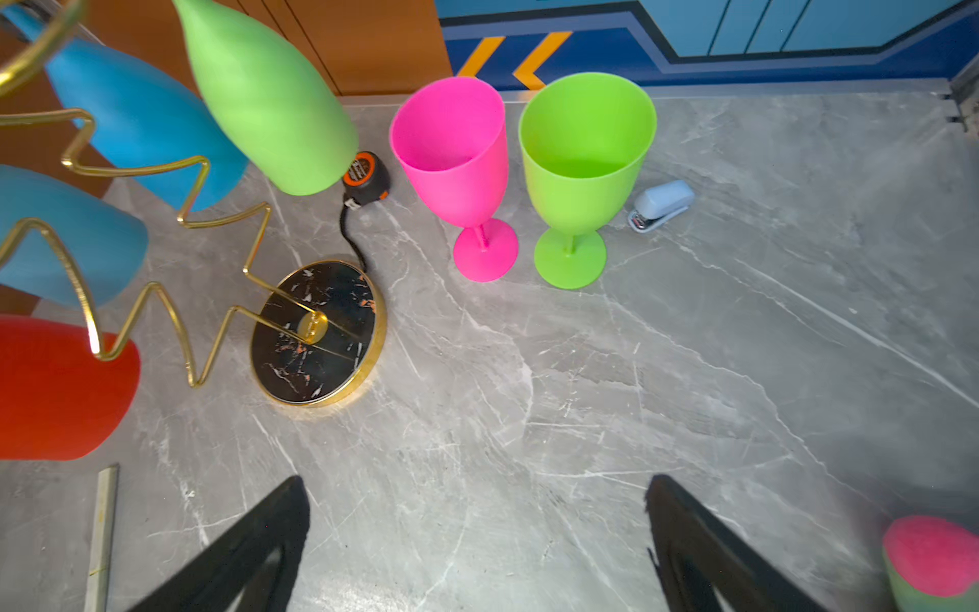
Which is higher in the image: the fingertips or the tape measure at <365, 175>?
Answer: the tape measure at <365, 175>
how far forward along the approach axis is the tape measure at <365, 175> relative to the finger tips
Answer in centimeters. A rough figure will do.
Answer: about 37 centimeters
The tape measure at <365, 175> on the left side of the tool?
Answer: yes
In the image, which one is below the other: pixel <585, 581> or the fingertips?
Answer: pixel <585, 581>
